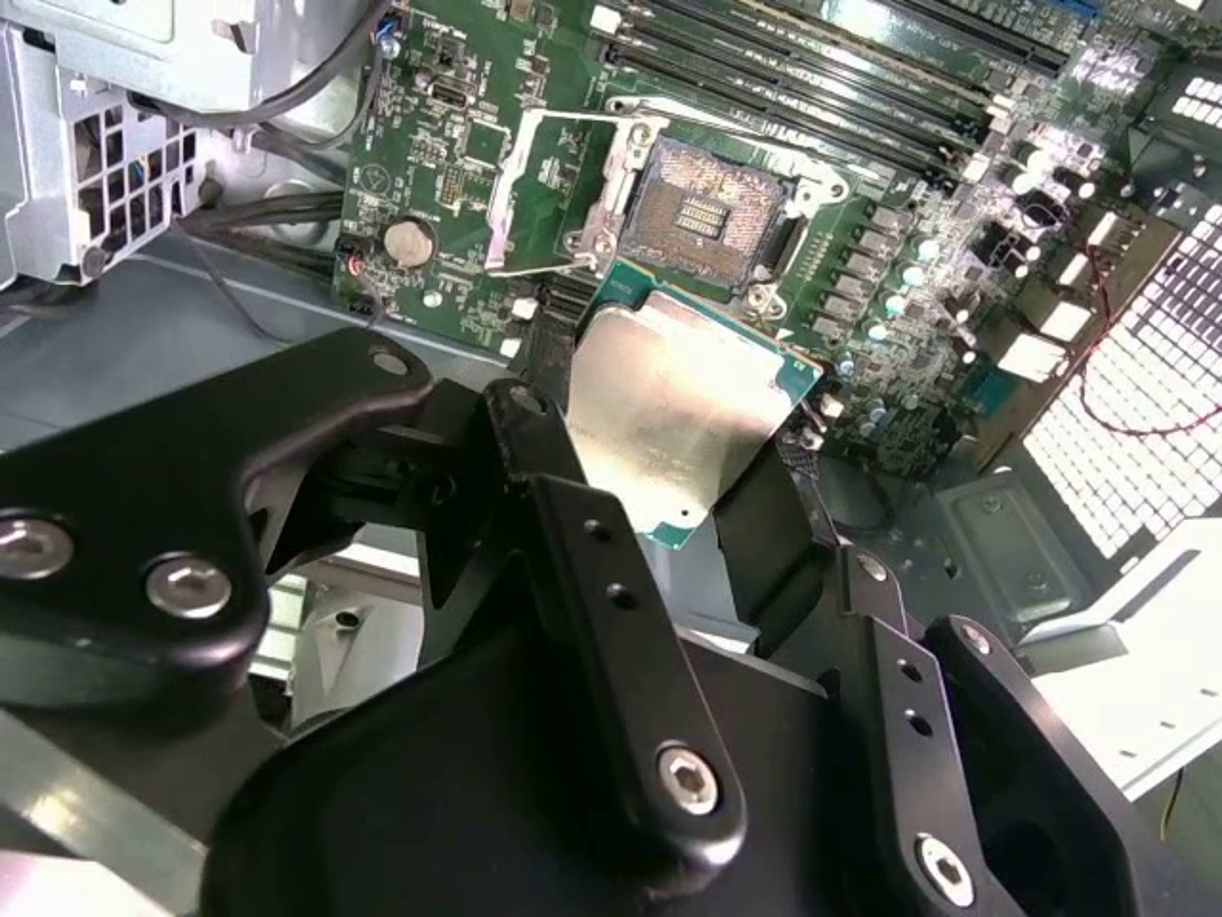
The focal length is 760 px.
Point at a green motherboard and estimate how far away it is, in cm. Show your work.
Position in the image: (854, 172)
Endpoints: (342, 238), (1133, 238)
Apparent size = 1133 − 342 = 791 px
Physical size ≈ 32.1 cm
Depth = focal length × physical size / apparent size = 760 × 32.1 / 791 = 30.8 cm
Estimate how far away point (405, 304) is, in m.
0.34
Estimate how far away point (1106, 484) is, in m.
0.28
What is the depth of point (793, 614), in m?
0.12
